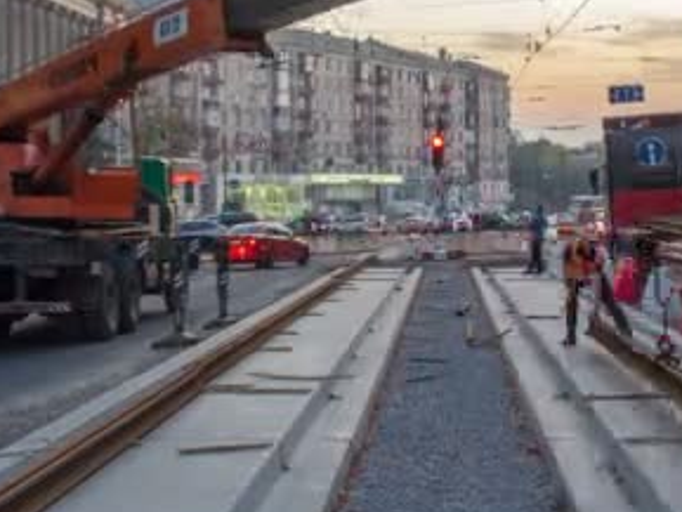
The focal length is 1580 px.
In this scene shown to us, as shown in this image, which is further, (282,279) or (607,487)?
(282,279)

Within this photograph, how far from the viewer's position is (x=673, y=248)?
16170mm

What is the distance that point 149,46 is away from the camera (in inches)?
751

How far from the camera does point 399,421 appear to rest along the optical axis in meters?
13.3

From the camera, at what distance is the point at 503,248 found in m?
54.0

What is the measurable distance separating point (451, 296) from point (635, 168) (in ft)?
22.7

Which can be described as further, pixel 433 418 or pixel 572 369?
pixel 572 369

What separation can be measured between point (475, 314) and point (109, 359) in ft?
27.1

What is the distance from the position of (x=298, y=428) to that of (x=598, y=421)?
234cm

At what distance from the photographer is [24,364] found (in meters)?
18.2

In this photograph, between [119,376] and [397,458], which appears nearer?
[397,458]

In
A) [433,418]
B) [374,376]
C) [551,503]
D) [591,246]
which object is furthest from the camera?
[591,246]

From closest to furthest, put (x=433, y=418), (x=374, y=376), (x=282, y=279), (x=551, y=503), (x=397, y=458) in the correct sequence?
(x=551, y=503) → (x=397, y=458) → (x=433, y=418) → (x=374, y=376) → (x=282, y=279)

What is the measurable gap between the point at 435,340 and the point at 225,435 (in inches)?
365

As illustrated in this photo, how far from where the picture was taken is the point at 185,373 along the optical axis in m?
15.2

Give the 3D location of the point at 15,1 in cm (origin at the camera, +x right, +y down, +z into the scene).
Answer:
(-1647, -1292, 8091)

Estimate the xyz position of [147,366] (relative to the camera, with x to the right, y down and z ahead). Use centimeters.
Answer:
(-208, 120, 1721)

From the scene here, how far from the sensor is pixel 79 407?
1359cm

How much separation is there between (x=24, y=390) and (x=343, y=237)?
2013 inches

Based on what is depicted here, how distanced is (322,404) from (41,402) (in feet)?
8.47

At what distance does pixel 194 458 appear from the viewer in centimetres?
1079

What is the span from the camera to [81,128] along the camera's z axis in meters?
20.9

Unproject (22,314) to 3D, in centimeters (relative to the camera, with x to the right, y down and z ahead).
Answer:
(-397, 74, 2004)
